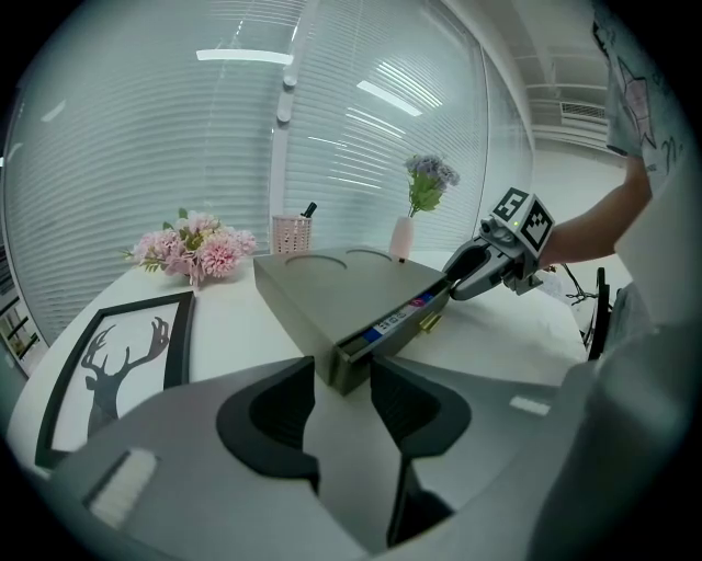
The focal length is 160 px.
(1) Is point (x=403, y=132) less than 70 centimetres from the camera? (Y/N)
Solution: Y
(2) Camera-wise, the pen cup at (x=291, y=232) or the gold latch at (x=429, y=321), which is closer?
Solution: the gold latch
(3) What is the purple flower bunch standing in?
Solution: A pink vase
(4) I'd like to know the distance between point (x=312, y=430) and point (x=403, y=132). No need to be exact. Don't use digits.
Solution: seventy-two centimetres
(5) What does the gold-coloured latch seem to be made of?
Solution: Metal
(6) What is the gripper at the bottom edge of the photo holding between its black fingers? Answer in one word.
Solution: Nothing
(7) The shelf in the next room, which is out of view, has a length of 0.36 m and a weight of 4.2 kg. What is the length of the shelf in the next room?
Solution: 0.36 m
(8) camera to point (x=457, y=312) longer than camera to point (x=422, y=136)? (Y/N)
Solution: N
